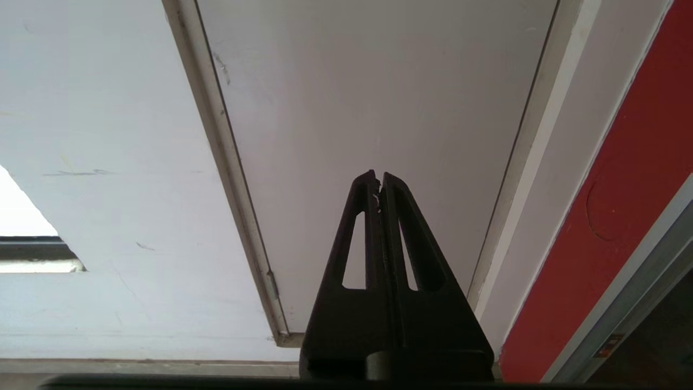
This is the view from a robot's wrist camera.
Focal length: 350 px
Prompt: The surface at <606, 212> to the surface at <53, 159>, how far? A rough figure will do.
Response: Approximately 38 in

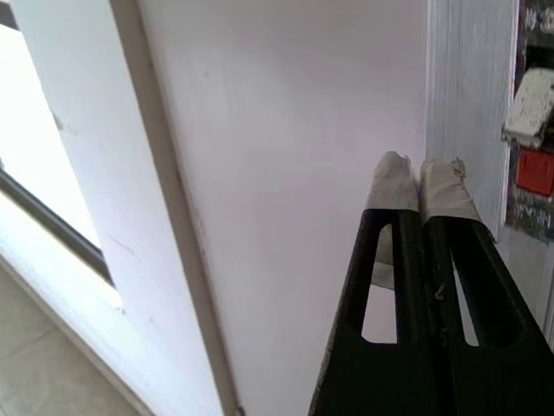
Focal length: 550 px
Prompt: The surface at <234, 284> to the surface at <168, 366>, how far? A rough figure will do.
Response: Approximately 22 in

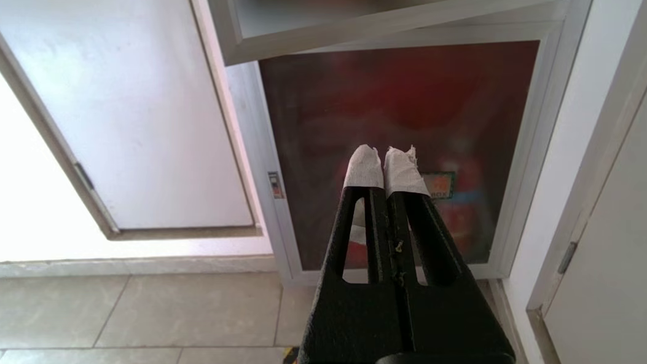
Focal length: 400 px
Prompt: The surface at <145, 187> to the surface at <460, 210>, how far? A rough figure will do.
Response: Approximately 39 in

